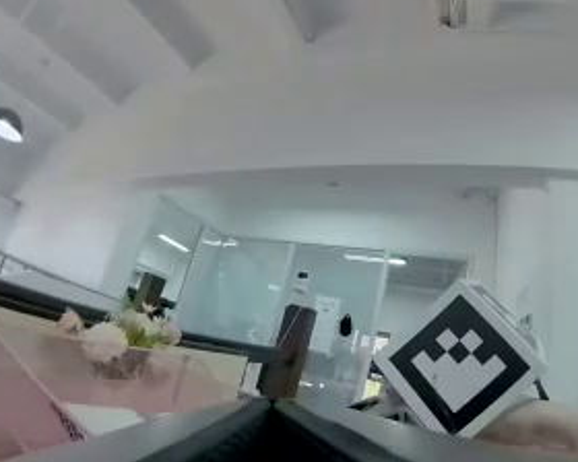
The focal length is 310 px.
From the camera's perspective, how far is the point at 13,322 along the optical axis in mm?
402

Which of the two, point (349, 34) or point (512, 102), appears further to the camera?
point (349, 34)

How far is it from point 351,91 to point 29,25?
12.630ft

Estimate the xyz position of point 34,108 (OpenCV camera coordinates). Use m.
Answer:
(-3.921, -1.969, 3.818)

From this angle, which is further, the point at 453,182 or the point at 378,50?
the point at 378,50

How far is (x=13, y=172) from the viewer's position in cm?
459.5

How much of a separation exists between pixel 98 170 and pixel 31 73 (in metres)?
1.906

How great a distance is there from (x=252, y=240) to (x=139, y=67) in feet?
9.086

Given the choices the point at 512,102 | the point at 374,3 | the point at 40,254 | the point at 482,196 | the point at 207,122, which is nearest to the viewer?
the point at 512,102

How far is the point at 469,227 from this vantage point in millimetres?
3295

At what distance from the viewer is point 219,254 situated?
4.565m

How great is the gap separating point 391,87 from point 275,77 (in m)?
1.070

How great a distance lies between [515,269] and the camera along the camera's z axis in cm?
212.6

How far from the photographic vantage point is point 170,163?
2.739 meters

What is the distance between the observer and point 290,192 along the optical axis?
172.82 inches

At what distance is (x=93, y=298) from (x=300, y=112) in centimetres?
266.4

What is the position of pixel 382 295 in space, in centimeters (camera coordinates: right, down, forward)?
(110.6, 75.7, 354.0)

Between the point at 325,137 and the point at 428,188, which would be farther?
the point at 428,188

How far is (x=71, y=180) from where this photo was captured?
371.8cm

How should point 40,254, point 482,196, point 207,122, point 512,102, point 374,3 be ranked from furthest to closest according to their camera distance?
point 40,254 → point 482,196 → point 207,122 → point 374,3 → point 512,102

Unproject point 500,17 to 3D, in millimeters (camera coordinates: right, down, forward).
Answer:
(1526, -1537, 1773)

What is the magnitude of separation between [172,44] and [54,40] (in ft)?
5.230

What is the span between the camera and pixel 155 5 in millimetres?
2603
